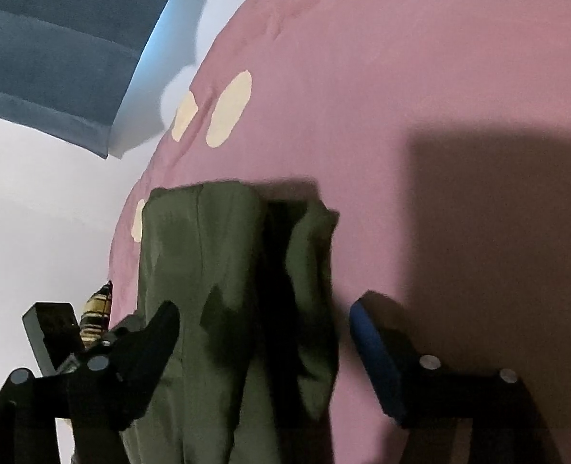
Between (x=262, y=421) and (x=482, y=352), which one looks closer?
(x=482, y=352)

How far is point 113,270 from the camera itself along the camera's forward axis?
32.75 inches

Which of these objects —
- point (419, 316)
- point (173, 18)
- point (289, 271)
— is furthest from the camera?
point (173, 18)

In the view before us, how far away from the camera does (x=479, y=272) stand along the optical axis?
0.085m

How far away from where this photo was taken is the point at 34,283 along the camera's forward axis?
37.25 inches

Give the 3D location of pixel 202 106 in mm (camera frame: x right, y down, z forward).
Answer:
(-118, -183, 392)

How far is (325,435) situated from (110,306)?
2.974ft

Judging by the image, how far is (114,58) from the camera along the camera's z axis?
49.3 centimetres

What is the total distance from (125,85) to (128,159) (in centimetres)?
39.8

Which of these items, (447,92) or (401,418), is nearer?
(401,418)

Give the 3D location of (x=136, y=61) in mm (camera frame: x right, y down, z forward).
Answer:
(-318, -376, 513)

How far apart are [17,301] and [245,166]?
131.5 centimetres

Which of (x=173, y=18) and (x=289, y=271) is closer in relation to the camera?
(x=289, y=271)

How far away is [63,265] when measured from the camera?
1.077 meters

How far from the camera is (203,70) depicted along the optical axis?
0.424 metres

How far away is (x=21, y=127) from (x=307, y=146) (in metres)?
1.102

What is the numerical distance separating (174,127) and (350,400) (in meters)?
0.530

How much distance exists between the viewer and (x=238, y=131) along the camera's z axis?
27.3cm

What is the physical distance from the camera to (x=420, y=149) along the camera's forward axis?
11.5cm

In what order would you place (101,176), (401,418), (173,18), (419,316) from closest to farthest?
(401,418) < (419,316) < (173,18) < (101,176)

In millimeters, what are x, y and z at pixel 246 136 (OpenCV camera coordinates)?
(-34, -85, 255)

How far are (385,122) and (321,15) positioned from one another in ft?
0.471

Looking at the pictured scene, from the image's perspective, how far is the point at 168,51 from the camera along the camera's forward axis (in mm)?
593
